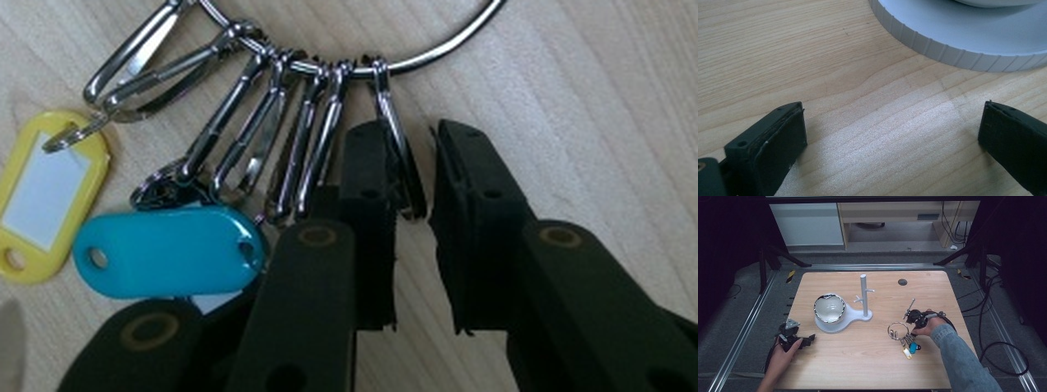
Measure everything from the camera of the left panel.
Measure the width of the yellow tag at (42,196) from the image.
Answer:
0.022m
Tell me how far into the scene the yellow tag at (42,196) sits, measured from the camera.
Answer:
0.113m
